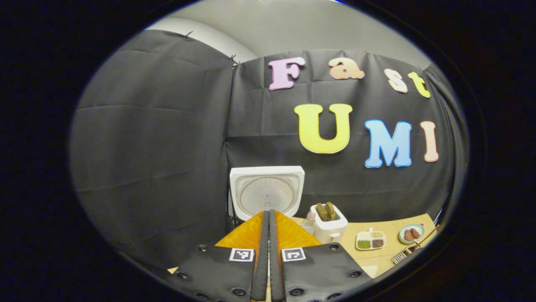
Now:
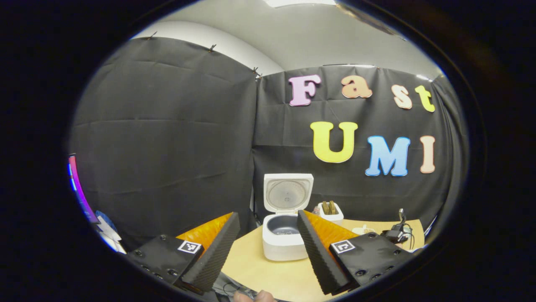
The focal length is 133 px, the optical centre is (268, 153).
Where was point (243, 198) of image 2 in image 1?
[216, 202]
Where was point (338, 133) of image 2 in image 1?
[330, 117]
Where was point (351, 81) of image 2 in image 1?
[340, 63]
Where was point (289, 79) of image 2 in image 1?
[270, 62]
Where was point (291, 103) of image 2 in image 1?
[271, 87]
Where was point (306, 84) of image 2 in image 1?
[288, 67]
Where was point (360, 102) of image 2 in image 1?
[352, 83]
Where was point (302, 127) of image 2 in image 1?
[284, 113]
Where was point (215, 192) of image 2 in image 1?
[180, 195]
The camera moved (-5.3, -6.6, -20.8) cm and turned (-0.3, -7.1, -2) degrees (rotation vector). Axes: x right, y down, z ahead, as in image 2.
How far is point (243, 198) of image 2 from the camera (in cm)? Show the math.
Match in image 1: (216, 202)
Lens distortion: too large to triangulate
Depth by eye ≈ 110.5 cm
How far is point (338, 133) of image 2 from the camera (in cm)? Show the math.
Match in image 1: (330, 117)
Lens distortion: too large to triangulate
Depth by eye ≈ 87.3 cm
